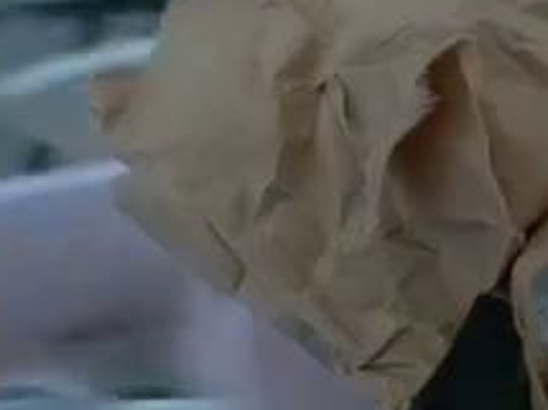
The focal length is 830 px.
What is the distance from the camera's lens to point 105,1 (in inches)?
86.96

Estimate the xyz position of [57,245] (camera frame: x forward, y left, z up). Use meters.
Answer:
(0.277, 0.065, -0.013)

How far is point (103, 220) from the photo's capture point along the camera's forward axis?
10.48 inches

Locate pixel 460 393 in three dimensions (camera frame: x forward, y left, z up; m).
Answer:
(0.075, -0.017, -0.018)

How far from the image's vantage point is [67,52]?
2.17 metres

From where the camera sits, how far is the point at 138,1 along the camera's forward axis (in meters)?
2.16

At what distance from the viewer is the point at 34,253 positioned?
0.924 feet

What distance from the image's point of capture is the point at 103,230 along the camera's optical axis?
0.27 meters

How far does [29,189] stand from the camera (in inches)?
10.59

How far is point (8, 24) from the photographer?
233.0cm

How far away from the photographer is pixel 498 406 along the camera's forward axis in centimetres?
7.2
